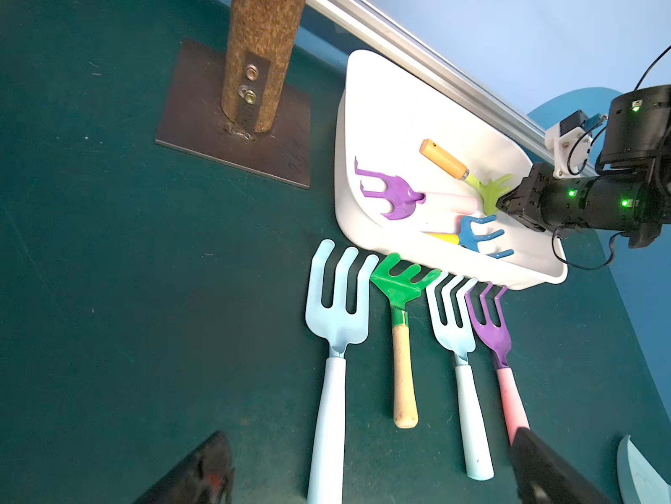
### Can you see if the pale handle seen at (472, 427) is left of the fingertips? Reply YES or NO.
NO

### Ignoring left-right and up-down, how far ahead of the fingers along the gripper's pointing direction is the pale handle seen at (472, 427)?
Around 4.8 in to go.

